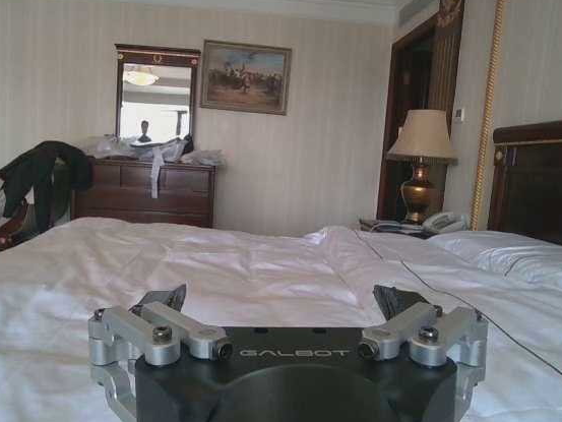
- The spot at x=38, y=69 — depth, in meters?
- 3.45 m.
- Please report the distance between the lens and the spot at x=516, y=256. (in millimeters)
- 1471 mm.
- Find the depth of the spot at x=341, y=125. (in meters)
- 3.84 m.
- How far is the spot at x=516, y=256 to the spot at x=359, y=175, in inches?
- 99 in.
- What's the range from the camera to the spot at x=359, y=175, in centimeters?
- 392 cm.
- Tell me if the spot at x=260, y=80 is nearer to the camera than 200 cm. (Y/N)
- N.
